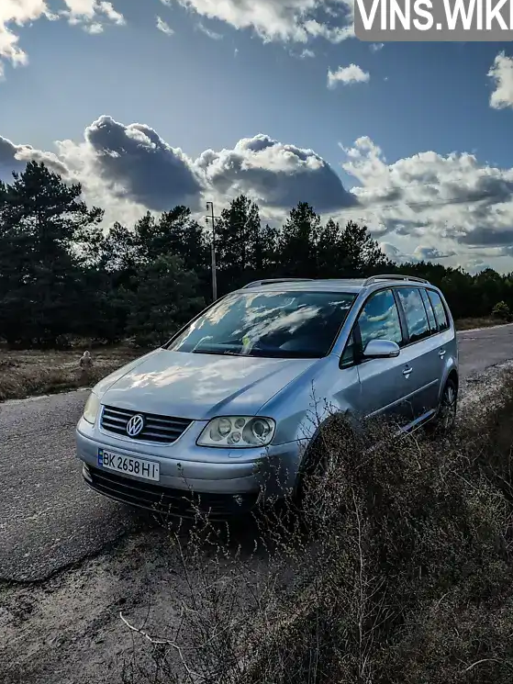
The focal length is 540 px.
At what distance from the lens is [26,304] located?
4652 cm

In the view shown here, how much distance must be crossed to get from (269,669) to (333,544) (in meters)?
0.58

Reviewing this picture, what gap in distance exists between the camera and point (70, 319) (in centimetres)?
4871

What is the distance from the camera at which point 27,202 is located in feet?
154

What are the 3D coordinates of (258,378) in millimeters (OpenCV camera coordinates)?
(12, 238, 3509)

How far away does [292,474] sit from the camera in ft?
10.4

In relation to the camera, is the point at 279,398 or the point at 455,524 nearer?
the point at 455,524

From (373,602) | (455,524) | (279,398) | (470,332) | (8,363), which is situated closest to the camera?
(373,602)

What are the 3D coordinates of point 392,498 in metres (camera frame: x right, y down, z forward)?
(0.62, 0.72, 2.49)

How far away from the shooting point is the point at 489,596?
201 centimetres

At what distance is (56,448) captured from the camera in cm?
555

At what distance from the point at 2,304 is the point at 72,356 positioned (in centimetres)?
1991

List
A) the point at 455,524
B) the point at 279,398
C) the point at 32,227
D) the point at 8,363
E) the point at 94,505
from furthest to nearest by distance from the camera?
the point at 32,227 > the point at 8,363 > the point at 94,505 > the point at 279,398 > the point at 455,524

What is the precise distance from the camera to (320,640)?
6.52 feet

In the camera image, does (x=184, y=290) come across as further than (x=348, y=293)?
Yes

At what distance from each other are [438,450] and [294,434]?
0.82 m

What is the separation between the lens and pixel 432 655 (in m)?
1.67

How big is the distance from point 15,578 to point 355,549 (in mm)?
2062

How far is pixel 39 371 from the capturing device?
35.0 feet

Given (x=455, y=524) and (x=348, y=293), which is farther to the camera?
(x=348, y=293)

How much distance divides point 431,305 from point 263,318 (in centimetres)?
263

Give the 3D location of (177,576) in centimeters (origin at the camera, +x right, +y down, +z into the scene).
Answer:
(-45, 133, 307)

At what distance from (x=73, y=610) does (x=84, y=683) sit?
1.93 feet
